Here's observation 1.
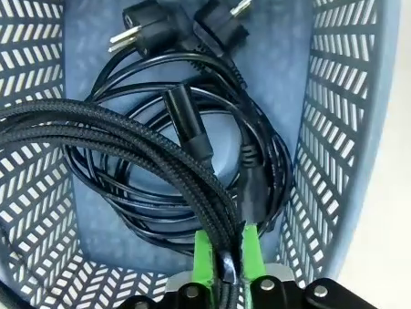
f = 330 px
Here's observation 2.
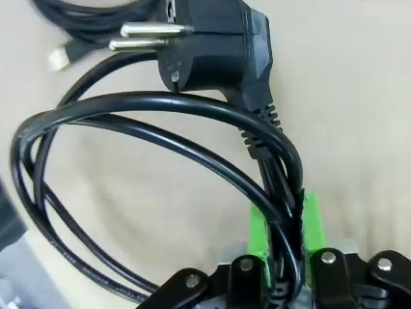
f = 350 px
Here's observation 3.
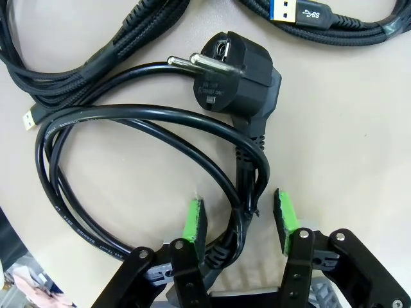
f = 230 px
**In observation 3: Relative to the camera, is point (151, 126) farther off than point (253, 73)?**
Yes

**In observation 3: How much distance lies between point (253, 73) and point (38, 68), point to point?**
14.3 centimeters

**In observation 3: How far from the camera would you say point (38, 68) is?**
12.4 centimeters

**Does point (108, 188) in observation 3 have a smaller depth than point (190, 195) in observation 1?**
No

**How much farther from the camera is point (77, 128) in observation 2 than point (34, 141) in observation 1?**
10.6 centimeters

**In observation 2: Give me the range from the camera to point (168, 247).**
27.0 centimeters

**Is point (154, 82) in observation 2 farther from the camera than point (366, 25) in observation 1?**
Yes

